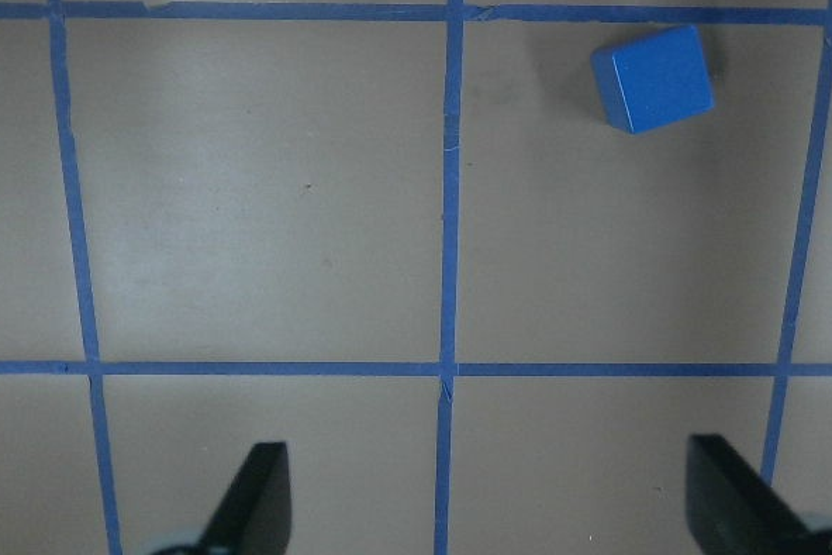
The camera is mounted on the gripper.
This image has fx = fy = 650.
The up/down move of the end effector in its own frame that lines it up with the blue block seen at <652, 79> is 4.4 inches up.
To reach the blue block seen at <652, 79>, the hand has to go right.
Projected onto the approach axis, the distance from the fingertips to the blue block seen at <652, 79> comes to 8.6 inches.
